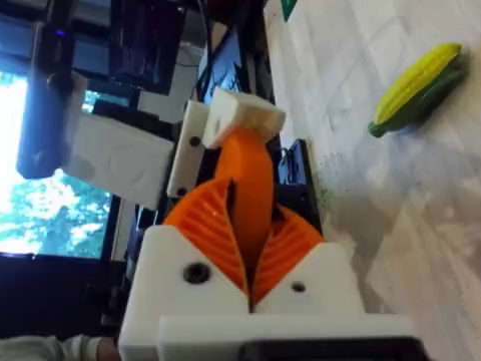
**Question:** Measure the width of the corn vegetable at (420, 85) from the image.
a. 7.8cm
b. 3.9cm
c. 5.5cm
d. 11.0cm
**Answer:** b

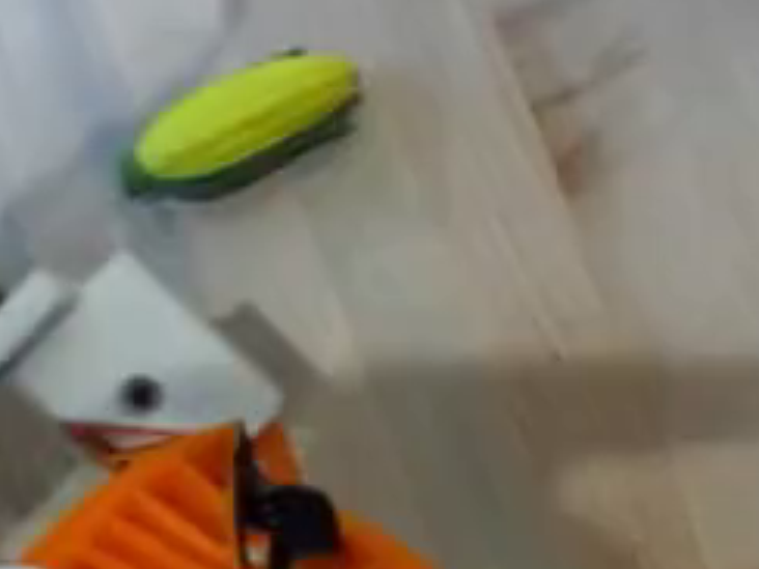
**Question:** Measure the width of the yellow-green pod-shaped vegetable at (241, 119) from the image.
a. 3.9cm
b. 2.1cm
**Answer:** a

